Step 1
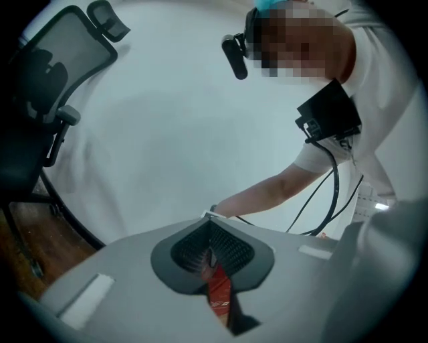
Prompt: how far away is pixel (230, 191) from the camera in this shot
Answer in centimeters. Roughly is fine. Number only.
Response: 43

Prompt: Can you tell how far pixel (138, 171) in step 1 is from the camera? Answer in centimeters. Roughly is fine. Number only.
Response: 35

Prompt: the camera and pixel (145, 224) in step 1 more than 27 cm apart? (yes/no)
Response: yes

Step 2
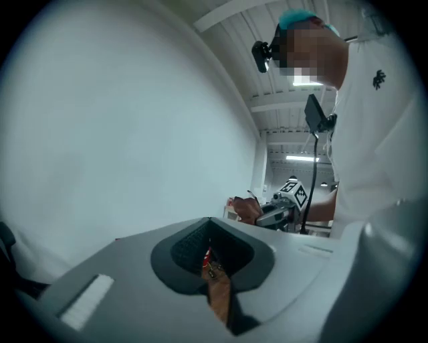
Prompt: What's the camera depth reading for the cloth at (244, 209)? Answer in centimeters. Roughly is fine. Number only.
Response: 27

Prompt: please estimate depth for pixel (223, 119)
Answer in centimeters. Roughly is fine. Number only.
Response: 122

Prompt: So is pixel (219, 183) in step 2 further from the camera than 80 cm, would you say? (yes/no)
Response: yes

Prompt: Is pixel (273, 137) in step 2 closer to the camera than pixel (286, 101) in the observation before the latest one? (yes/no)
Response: no

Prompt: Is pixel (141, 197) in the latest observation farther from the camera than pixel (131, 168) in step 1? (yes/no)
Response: yes

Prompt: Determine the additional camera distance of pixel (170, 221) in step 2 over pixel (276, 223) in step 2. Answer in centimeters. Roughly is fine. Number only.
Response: 46

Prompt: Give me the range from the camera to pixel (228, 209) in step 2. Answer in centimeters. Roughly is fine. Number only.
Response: 126

